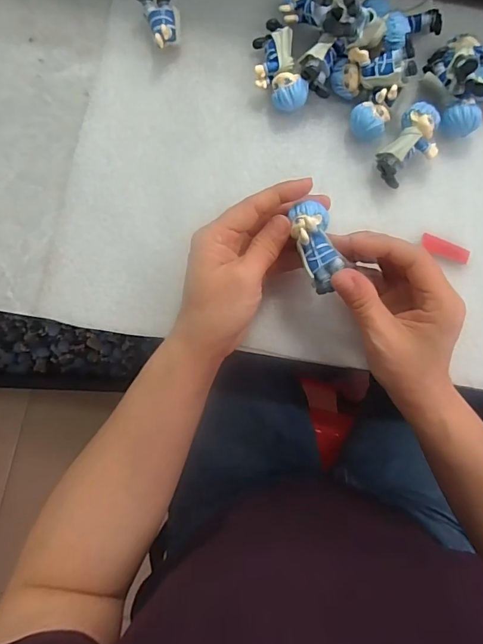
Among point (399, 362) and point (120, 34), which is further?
point (120, 34)

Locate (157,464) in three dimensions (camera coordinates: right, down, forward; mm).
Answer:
(-53, 92, 311)

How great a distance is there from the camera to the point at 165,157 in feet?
1.111

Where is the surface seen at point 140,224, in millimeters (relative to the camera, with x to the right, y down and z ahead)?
(-74, -74, 336)

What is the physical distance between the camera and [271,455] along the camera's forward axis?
0.517 meters

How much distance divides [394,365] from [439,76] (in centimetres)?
21.8

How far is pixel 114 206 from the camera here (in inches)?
13.28

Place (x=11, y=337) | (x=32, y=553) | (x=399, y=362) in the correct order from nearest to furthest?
(x=399, y=362)
(x=32, y=553)
(x=11, y=337)

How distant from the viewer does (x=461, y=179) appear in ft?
1.053

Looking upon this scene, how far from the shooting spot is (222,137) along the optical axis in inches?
13.18

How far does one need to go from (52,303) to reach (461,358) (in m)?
0.302

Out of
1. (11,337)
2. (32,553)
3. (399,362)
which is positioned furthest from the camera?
(11,337)

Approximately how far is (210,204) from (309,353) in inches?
5.27

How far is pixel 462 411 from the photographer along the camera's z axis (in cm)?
28.5

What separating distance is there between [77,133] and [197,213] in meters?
0.113

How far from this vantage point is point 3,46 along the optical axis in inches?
13.94

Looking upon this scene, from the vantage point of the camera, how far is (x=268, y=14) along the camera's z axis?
33.2 centimetres

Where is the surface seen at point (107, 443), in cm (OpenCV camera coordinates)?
(-8.5, 7.8, 31.0)

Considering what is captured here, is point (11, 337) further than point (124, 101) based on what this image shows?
Yes

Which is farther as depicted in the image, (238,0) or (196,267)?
(238,0)

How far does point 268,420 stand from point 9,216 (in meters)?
0.332

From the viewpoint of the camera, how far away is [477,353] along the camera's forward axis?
12.49 inches

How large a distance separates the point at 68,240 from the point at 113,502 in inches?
7.30
